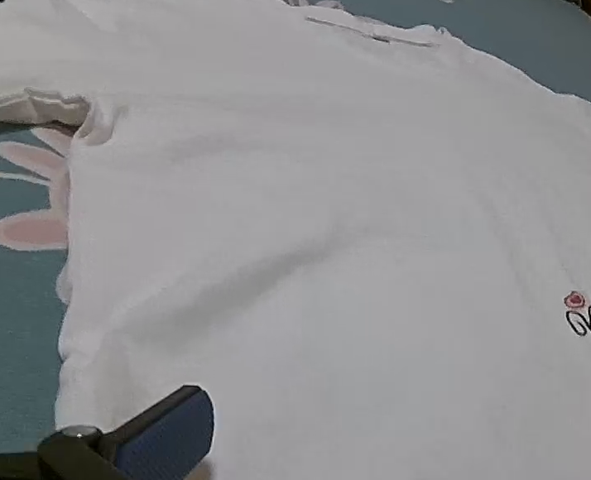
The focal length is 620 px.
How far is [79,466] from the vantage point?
8.8 cm

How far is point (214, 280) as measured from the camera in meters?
0.221

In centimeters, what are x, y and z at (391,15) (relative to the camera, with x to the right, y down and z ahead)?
(8.4, -21.2, 54.9)

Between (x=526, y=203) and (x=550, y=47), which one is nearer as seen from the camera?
(x=526, y=203)

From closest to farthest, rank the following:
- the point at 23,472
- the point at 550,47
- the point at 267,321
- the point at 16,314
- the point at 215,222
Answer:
1. the point at 23,472
2. the point at 16,314
3. the point at 267,321
4. the point at 215,222
5. the point at 550,47

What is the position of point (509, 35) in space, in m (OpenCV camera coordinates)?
(0.246, -0.245, 0.671)

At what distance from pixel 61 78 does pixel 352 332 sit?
0.184 meters

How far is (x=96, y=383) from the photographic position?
0.562ft

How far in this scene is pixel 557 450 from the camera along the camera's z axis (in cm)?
21.0

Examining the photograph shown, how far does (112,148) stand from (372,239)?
121mm

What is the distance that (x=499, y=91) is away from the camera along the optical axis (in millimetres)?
485

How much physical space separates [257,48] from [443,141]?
5.28 inches

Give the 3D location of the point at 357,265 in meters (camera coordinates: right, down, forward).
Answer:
(0.025, 0.010, 0.255)

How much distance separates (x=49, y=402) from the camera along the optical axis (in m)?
0.167

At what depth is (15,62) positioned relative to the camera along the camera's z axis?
278 mm

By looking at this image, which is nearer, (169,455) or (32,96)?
(169,455)

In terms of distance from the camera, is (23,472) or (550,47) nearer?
(23,472)

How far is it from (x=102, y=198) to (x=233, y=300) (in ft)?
0.222

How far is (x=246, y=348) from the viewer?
0.204 m

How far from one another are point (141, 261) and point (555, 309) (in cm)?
19.2

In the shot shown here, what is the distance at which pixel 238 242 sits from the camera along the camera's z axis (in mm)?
240

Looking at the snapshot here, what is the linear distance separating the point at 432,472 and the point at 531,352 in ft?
0.289

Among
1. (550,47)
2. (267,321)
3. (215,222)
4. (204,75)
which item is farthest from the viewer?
(550,47)
